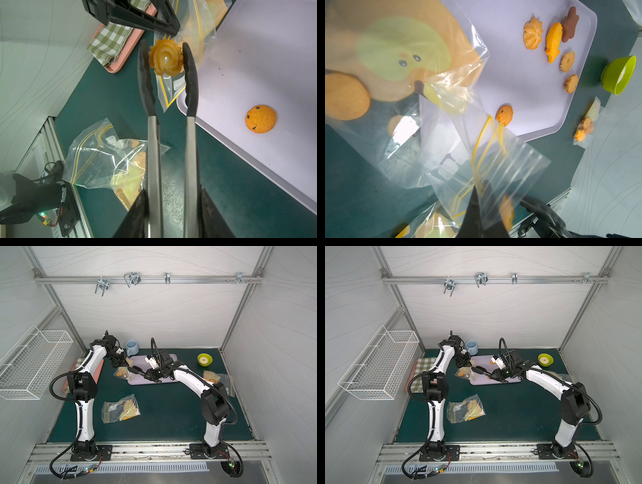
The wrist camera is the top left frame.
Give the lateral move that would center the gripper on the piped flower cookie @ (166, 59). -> Left 6 mm.
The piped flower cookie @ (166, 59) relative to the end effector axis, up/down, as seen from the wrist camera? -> Up 78 mm.
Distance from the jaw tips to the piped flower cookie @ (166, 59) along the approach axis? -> Around 66 mm.
